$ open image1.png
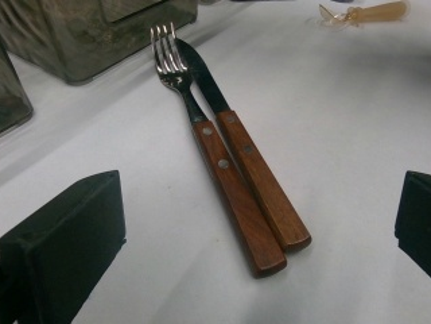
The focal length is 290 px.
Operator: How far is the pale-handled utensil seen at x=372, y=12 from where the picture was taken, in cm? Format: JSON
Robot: {"value_cm": 33.6}
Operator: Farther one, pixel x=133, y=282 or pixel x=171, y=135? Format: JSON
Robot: {"value": "pixel x=171, y=135"}
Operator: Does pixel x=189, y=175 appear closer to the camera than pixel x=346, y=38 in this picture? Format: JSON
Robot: {"value": true}
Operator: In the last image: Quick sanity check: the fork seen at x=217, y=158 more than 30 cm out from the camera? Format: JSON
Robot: {"value": false}
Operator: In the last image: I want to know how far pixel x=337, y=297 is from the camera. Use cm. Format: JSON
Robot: {"value_cm": 12.9}
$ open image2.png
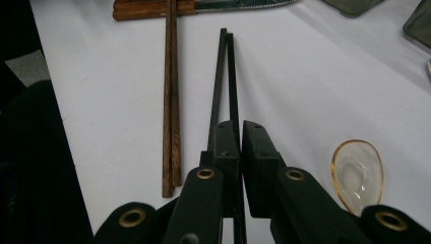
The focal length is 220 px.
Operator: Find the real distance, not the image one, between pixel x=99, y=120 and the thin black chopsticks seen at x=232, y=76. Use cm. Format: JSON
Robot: {"value_cm": 11.9}
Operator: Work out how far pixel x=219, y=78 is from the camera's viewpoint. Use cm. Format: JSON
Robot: {"value_cm": 18.7}
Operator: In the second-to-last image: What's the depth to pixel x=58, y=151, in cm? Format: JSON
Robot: {"value_cm": 17.2}
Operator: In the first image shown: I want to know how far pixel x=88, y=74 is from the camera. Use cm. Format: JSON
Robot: {"value_cm": 21.1}
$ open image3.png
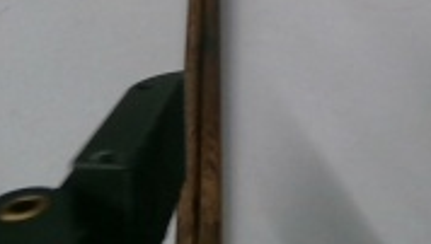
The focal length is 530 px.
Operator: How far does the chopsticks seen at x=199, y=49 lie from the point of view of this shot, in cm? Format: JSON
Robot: {"value_cm": 17.7}
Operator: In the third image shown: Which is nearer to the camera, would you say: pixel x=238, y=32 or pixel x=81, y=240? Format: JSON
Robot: {"value": "pixel x=81, y=240"}
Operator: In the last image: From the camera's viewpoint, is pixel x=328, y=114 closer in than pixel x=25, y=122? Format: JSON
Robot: {"value": true}
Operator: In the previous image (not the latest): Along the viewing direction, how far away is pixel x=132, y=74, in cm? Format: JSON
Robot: {"value_cm": 21.0}
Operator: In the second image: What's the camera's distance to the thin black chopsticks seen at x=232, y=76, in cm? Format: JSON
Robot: {"value_cm": 18.0}
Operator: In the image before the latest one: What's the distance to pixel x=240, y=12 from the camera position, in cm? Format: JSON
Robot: {"value_cm": 22.7}
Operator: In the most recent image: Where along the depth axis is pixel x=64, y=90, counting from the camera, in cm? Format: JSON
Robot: {"value_cm": 19.7}
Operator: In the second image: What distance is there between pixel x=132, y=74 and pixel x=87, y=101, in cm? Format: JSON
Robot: {"value_cm": 4.7}
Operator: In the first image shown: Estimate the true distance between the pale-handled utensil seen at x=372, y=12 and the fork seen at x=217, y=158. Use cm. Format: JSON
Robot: {"value_cm": 30.8}
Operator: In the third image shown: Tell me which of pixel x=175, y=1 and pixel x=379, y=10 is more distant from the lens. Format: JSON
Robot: {"value": "pixel x=175, y=1"}
